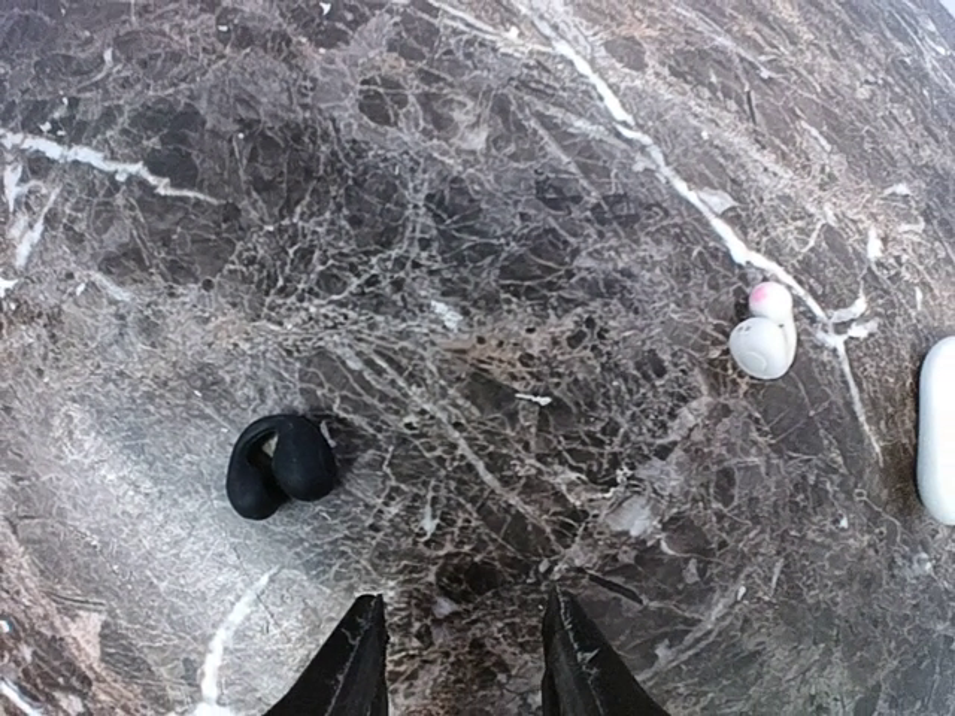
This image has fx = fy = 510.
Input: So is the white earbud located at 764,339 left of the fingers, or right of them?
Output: That's right.
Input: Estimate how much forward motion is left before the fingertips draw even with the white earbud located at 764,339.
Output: Something like 0.046 metres.
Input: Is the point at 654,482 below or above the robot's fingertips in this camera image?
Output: In the camera image, the point at 654,482 is above the robot's fingertips.
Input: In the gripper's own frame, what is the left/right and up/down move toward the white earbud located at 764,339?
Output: It's 0.077 metres right and 0.042 metres up in the gripper's frame.
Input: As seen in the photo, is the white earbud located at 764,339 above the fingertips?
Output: Yes.
